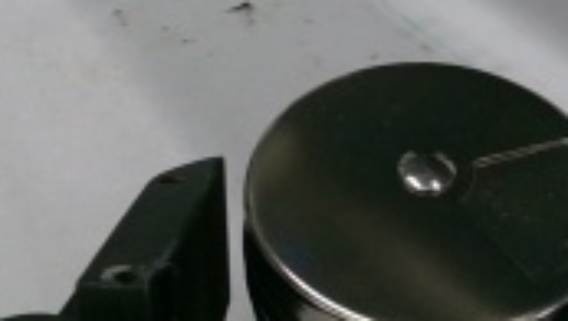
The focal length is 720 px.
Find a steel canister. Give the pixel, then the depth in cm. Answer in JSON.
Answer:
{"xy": [421, 319], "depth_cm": 6.4}

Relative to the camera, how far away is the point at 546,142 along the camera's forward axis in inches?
3.05

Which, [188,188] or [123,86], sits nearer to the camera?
[188,188]

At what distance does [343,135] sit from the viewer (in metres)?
0.079

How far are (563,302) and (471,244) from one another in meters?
0.010

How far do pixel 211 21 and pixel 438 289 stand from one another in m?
0.189

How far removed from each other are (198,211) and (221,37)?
15.4cm

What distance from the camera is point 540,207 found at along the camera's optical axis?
72 millimetres

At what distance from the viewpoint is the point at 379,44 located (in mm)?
225

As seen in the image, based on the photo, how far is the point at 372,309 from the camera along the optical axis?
64 millimetres

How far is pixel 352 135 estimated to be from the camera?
79 millimetres

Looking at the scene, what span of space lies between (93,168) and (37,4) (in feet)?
0.295

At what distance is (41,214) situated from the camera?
0.185 m

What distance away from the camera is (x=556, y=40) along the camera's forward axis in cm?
22.0

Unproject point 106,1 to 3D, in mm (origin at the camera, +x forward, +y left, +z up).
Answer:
(254, 61, 56)

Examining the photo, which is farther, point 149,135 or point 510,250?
point 149,135

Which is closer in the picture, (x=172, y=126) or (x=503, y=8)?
(x=172, y=126)

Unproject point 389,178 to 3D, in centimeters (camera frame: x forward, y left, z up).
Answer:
(7.5, -1.1, -0.2)
